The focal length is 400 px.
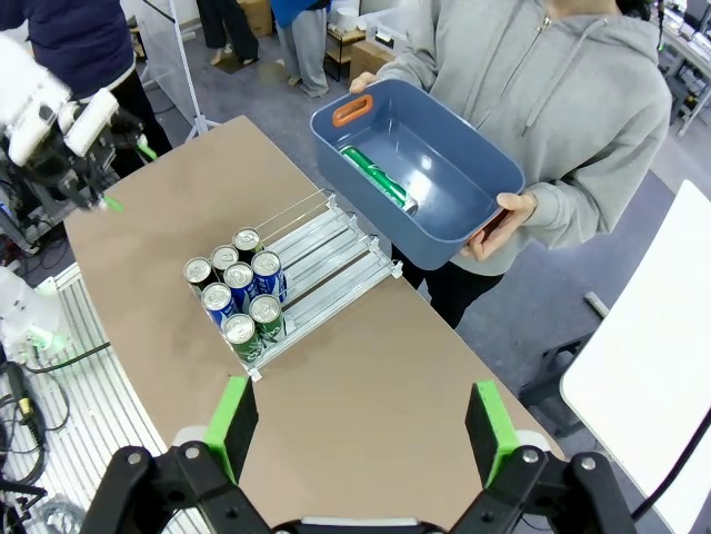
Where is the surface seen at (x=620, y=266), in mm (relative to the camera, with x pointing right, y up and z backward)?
(1601, 50, -2028)

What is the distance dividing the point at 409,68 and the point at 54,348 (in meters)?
1.087

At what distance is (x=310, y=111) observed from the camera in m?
2.341

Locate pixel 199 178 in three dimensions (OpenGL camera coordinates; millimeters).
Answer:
(-391, 244, -948)

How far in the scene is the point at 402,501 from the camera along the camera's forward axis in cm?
63.9

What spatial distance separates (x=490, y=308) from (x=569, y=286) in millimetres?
516

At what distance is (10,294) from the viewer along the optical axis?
0.683m

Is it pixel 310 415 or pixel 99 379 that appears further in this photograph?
pixel 99 379

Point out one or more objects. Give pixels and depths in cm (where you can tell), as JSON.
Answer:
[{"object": "blue bin", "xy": [446, 228]}, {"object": "dispenser", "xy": [334, 251], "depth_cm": 86.5}]

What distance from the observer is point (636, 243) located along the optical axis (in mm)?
2126

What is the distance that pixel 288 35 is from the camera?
81.65 inches

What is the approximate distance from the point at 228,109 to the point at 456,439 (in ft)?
7.698

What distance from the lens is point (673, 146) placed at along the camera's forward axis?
273.5 cm

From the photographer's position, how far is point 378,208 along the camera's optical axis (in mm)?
598

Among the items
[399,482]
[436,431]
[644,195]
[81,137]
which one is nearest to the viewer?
[81,137]

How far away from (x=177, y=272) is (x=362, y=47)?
1.942 m

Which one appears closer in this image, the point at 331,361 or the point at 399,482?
the point at 399,482

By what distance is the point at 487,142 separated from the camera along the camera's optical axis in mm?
589
